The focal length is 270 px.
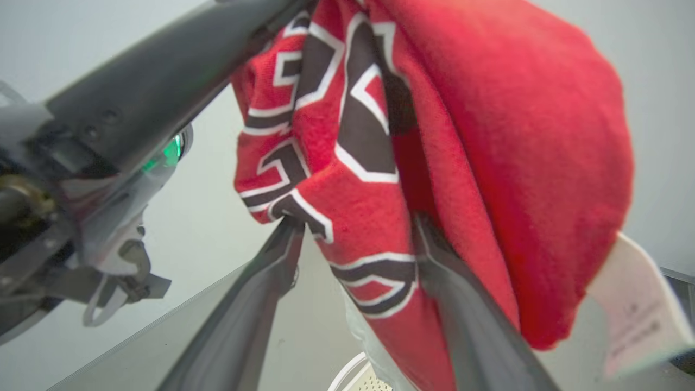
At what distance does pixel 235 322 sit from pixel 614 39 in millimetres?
738

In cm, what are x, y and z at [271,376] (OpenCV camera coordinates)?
(-16.8, 40.2, 58.2)

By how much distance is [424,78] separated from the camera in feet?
0.277

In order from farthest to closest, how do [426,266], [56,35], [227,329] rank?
[56,35] > [426,266] > [227,329]

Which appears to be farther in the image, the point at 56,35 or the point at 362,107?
the point at 56,35

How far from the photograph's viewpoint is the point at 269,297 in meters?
0.077

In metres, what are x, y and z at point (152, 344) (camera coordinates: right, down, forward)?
(-0.468, 0.360, 0.624)

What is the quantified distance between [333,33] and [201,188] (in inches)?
27.02

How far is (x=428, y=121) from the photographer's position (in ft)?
0.284

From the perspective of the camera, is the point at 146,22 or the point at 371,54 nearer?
the point at 371,54

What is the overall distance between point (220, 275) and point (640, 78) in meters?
1.082

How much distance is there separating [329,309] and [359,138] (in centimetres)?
70.5

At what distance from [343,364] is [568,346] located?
0.477m

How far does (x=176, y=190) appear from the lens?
63.5 cm

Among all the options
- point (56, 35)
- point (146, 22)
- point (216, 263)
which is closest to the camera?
point (56, 35)

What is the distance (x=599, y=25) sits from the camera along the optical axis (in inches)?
18.68

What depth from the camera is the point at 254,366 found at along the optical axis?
6.5 cm

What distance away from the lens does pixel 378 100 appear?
88mm

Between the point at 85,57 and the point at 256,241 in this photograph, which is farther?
the point at 256,241

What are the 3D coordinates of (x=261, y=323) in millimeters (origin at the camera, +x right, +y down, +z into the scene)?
(-23, 34, 70)

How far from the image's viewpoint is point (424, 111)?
0.282 feet

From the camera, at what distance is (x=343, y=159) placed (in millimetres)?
87

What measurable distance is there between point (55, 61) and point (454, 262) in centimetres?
69.3
